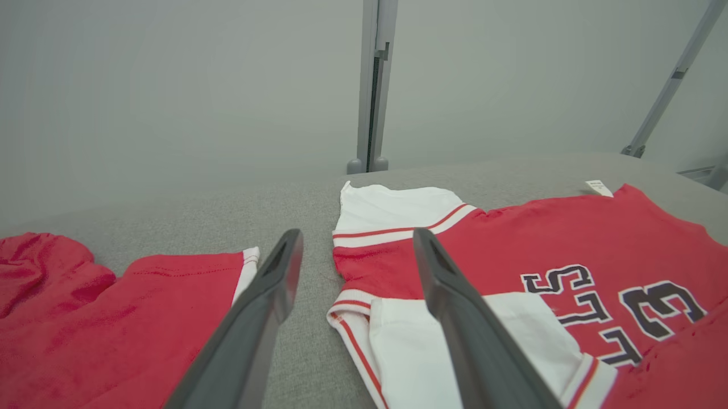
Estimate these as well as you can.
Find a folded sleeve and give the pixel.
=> (420, 352)
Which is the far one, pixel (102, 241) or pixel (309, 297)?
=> Pixel (102, 241).
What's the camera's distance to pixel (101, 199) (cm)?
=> 58.4 centimeters.
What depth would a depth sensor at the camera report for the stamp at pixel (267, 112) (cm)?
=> Not found.
